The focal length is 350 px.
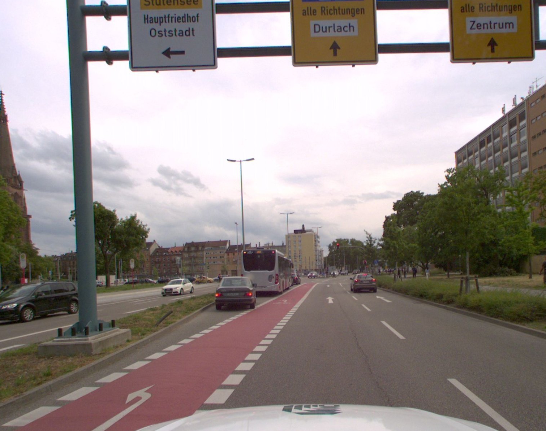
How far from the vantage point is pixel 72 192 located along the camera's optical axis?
7.54 metres

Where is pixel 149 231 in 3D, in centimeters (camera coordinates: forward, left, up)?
(5020, 1667, -244)

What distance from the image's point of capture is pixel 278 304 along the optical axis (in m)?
17.4

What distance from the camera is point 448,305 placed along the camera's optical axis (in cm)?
1334

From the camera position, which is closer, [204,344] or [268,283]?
[204,344]

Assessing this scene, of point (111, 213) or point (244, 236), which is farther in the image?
point (111, 213)

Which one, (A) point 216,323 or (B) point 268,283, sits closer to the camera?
(A) point 216,323

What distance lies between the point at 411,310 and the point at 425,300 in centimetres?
373

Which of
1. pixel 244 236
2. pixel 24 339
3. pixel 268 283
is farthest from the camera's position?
pixel 244 236

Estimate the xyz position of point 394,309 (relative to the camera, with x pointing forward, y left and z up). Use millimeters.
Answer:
(13187, -4875, -3692)

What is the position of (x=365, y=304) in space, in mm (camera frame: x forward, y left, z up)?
(15916, -4437, -4171)

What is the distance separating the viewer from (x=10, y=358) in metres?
6.48

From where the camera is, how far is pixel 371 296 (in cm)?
2078

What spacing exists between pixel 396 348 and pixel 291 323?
430cm

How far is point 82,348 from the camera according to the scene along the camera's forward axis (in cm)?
657

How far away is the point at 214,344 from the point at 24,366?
3242 mm

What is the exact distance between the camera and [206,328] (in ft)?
32.2

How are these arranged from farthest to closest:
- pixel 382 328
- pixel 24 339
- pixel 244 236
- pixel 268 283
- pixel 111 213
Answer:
pixel 111 213, pixel 244 236, pixel 268 283, pixel 24 339, pixel 382 328

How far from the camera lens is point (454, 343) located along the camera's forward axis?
657cm

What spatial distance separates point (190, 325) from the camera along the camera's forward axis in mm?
10495

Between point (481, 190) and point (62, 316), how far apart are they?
3805 cm

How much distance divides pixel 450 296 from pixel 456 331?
6834 mm

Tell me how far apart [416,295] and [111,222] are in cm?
4023
